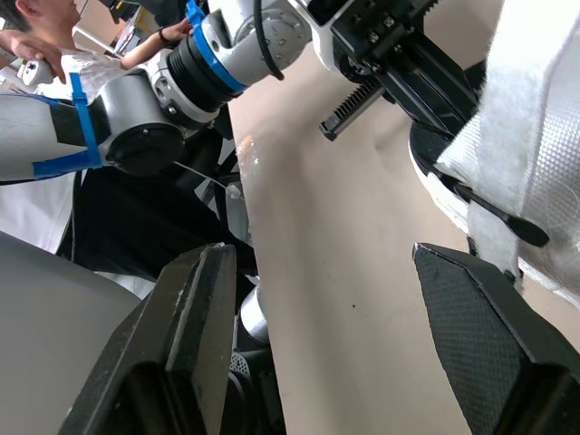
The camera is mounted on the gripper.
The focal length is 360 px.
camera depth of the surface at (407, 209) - 217 millimetres
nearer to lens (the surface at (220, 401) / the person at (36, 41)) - the surface at (220, 401)
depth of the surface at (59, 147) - 265 millimetres
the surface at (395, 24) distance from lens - 176 millimetres
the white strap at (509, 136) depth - 89 millimetres
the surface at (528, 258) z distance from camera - 107 millimetres
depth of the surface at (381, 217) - 229 millimetres
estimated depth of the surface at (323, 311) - 230 millimetres
